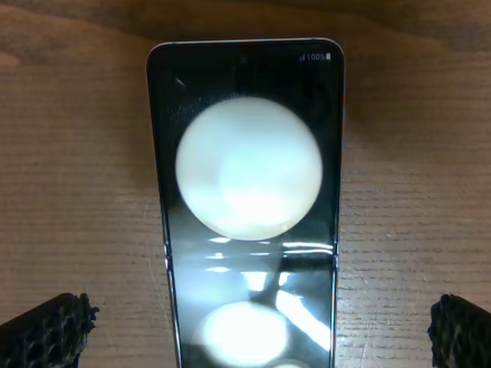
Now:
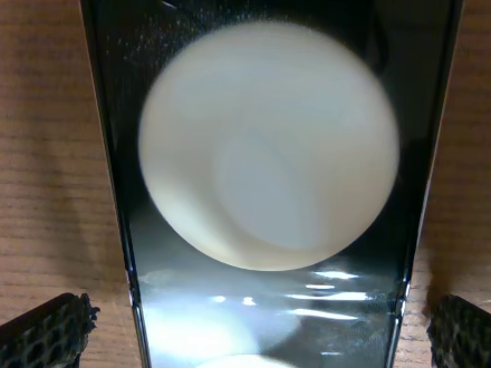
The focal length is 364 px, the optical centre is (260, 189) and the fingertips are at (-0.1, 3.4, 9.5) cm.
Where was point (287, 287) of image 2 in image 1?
[265, 251]
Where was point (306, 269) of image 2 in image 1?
[275, 238]
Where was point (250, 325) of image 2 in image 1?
[242, 279]
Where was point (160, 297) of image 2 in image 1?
[186, 259]
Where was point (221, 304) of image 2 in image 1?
[224, 264]
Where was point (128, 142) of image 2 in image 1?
[170, 162]
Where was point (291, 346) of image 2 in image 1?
[270, 292]
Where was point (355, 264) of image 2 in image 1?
[304, 233]
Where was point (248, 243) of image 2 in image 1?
[239, 223]
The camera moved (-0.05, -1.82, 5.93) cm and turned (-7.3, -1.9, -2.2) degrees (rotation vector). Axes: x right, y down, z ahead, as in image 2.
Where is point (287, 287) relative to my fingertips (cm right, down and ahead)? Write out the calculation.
Same point in image 1: (265, 251)
Lens distortion: small
Without the rotation = (265, 251) rotated by (7.3, 1.9, 2.2) degrees = (275, 204)
Shift in y = 204 - 287 = -83 px
Pixels from centre = 204 - 189 = 15 px
Depth = (focal length * move down - pixels from centre * move ahead) / shift = (364 * (-1.82) - 15 * 5.93) / (-83) = (-662.48 - 88.95) / (-83) = -751.43 / (-83) = 9.1 cm
Right of the camera = (x - centre x) * depth / focal length = (287 - 260) * 9.1 / 364 = 0.7 cm
Down from the camera = (y - centre y) * depth / focal length = (287 - 189) * 9.1 / 364 = 2.4 cm
Offset = (right, down, depth) - fingertips = (0.7, 2.4, 9.1) - (-0.1, 3.4, 9.5) = (0.8, -1.0, -0.4) cm
Is that point where the fingertips would close? maybe
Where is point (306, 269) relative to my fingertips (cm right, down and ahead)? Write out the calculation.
Same point in image 1: (275, 238)
Lens distortion: small
Without the rotation = (275, 238) rotated by (7.3, 1.9, 2.2) degrees = (286, 192)
Shift in y = 192 - 269 = -77 px
Pixels from centre = 192 - 189 = 3 px
Depth = (focal length * move down - pixels from centre * move ahead) / shift = (364 * (-1.82) - 3 * 5.93) / (-77) = (-662.48 - 17.79) / (-77) = -680.27 / (-77) = 8.8 cm
Right of the camera = (x - centre x) * depth / focal length = (306 - 260) * 8.8 / 364 = 1.1 cm
Down from the camera = (y - centre y) * depth / focal length = (269 - 189) * 8.8 / 364 = 1.9 cm
Offset = (right, down, depth) - fingertips = (1.1, 1.9, 8.8) - (-0.1, 3.4, 9.5) = (1.2, -1.5, -0.7) cm
Is that point where the fingertips would close? maybe
